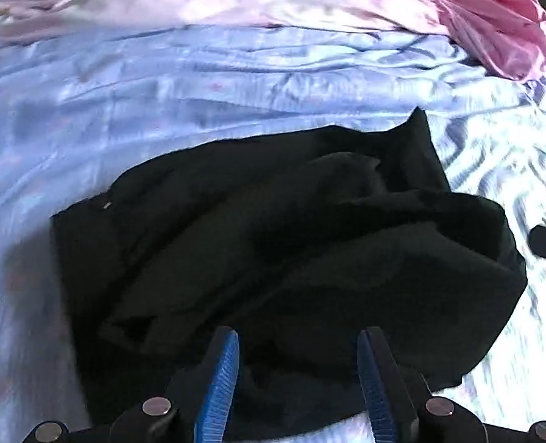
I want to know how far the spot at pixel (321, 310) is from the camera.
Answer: Looks like 21.4 centimeters.
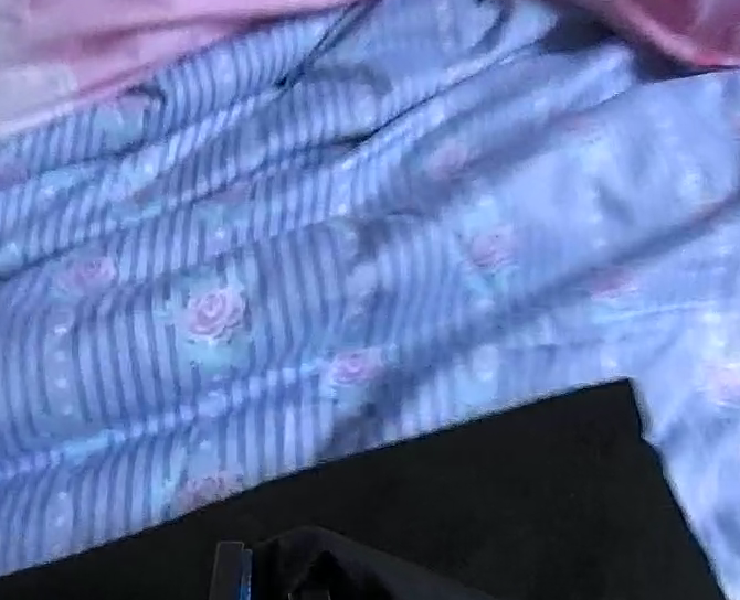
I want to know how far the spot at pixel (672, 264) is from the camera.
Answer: Looks like 24.3 centimeters.
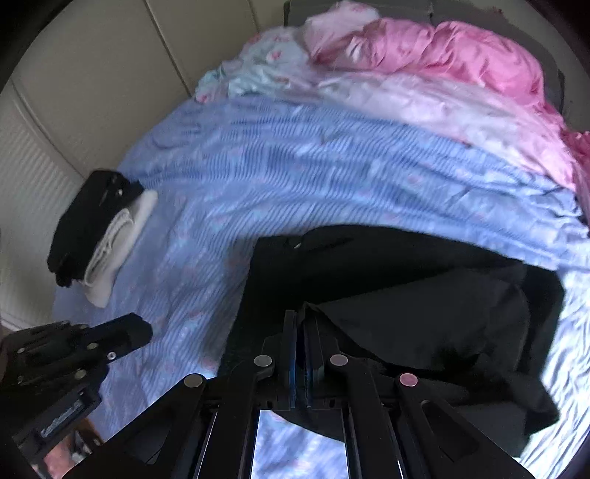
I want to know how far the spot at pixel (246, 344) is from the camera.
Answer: Looks like 19.3 centimeters.
